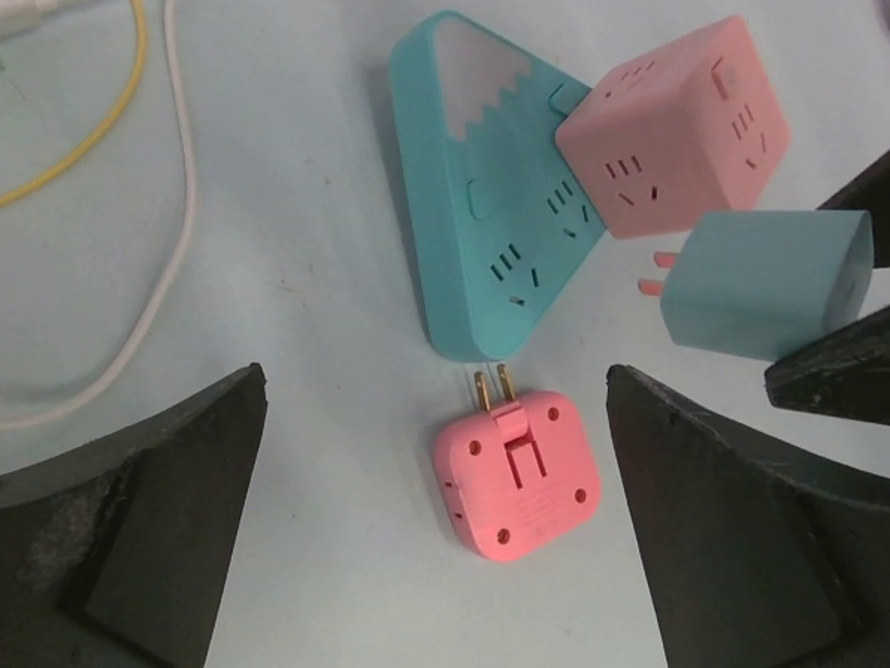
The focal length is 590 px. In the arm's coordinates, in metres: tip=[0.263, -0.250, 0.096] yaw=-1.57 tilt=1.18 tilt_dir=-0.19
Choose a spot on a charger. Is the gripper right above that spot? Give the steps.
Charger: at (765, 283)
Going straight down, the gripper lands at: (345, 411)
Offset right in the picture ≈ 0.075 m
Offset up in the picture ≈ 0.024 m
Picture right, in the arm's axes = (cos(yaw), sin(yaw)) = (cos(-1.57), sin(-1.57)) = (0.001, -1.000)
Picture up, in the arm's axes = (-sin(yaw), cos(yaw)) = (1.000, 0.001)
Move = offset right × picture right + offset up × picture up = 0.075 × (0.001, -1.000) + 0.024 × (1.000, 0.001) = (0.024, -0.075) m
Goal = tip + move = (0.263, -0.250) + (0.024, -0.075) = (0.287, -0.325) m
Length of the move = √(0.024² + (-0.075)²) = 0.079 m
Lined up (within 0.02 m)? 0.079 ≥ 0.02, so no
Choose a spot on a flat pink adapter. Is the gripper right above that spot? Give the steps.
Flat pink adapter: at (521, 474)
Going straight down, the gripper lands at: (345, 411)
Offset right in the picture ≈ 0.069 m
Offset up in the picture ≈ -0.024 m
Picture right, in the arm's axes = (cos(yaw), sin(yaw)) = (cos(-1.57), sin(-1.57)) = (0.001, -1.000)
Picture up, in the arm's axes = (-sin(yaw), cos(yaw)) = (1.000, 0.001)
Move = offset right × picture right + offset up × picture up = 0.069 × (0.001, -1.000) + (-0.024) × (1.000, 0.001) = (-0.024, -0.069) m
Goal = tip + move = (0.263, -0.250) + (-0.024, -0.069) = (0.239, -0.319) m
Length of the move = √((-0.024)² + (-0.069)²) = 0.073 m
Lined up (within 0.02 m)? 0.073 ≥ 0.02, so no
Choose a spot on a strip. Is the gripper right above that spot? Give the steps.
Strip: at (489, 205)
Going straight down, the gripper lands at: (345, 411)
Offset right in the picture ≈ 0.042 m
Offset up in the picture ≈ 0.075 m
Picture right, in the arm's axes = (cos(yaw), sin(yaw)) = (cos(-1.57), sin(-1.57)) = (0.001, -1.000)
Picture up, in the arm's axes = (-sin(yaw), cos(yaw)) = (1.000, 0.001)
Move = offset right × picture right + offset up × picture up = 0.042 × (0.001, -1.000) + 0.075 × (1.000, 0.001) = (0.075, -0.042) m
Goal = tip + move = (0.263, -0.250) + (0.075, -0.042) = (0.338, -0.292) m
Length of the move = √(0.075² + (-0.042)²) = 0.086 m
Lined up (within 0.02 m)? 0.086 ≥ 0.02, so no
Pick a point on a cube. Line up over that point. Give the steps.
Cube: at (675, 123)
Going straight down, the gripper lands at: (345, 411)
Offset right in the picture ≈ 0.090 m
Offset up in the picture ≈ 0.094 m
Picture right, in the arm's axes = (cos(yaw), sin(yaw)) = (cos(-1.57), sin(-1.57)) = (0.001, -1.000)
Picture up, in the arm's axes = (-sin(yaw), cos(yaw)) = (1.000, 0.001)
Move = offset right × picture right + offset up × picture up = 0.090 × (0.001, -1.000) + 0.094 × (1.000, 0.001) = (0.094, -0.090) m
Goal = tip + move = (0.263, -0.250) + (0.094, -0.090) = (0.357, -0.340) m
Length of the move = √(0.094² + (-0.090)²) = 0.130 m
Lined up before the move (within 0.02 m)? 0.130 ≥ 0.02, so no
